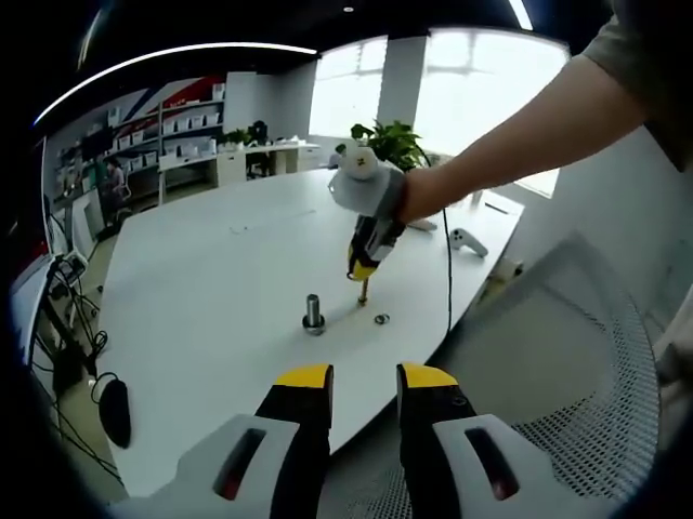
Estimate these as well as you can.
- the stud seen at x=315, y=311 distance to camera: 12.8 inches.
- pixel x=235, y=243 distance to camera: 21.3 inches.
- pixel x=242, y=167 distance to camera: 101.9 inches.
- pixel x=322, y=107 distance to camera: 140.1 inches.
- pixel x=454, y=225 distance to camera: 32.5 inches.
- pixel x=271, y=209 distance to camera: 29.9 inches.
